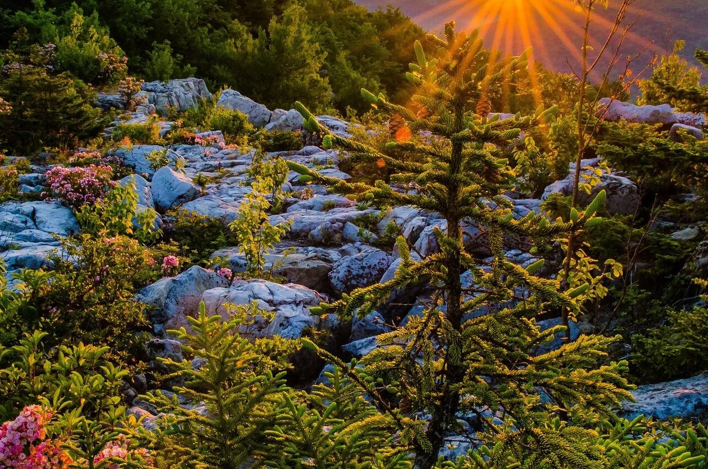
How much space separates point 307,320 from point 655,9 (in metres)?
55.7

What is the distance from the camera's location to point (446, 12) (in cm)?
6108

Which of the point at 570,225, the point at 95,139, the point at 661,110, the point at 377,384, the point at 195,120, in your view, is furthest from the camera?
the point at 195,120

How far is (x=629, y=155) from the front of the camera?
6.60 meters

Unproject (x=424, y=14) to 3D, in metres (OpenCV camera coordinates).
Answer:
(7.72, -24.53, 64.41)

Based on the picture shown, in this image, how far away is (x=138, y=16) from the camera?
24.9 m

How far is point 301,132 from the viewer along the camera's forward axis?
17.9m

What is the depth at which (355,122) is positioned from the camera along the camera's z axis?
59.8 feet

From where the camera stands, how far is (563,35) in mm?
10038

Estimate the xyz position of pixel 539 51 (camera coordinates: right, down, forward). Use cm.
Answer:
(1448, -1440, 4610)

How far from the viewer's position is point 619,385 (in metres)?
4.61

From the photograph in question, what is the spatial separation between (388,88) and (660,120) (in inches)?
824

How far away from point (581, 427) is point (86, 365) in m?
3.47

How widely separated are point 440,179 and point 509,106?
72.8ft

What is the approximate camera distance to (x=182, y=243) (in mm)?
10109

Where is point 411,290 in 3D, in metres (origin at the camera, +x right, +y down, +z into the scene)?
(0.73, 0.71, 7.51)

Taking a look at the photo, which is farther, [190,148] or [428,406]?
[190,148]

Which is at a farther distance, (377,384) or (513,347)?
(377,384)

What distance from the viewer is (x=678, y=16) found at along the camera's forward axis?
1829 inches

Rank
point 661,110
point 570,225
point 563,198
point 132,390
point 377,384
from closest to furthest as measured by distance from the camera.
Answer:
point 570,225
point 377,384
point 132,390
point 563,198
point 661,110

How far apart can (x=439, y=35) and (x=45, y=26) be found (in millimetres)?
23215

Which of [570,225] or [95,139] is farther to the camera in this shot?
[95,139]

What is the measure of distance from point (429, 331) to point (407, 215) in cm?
771
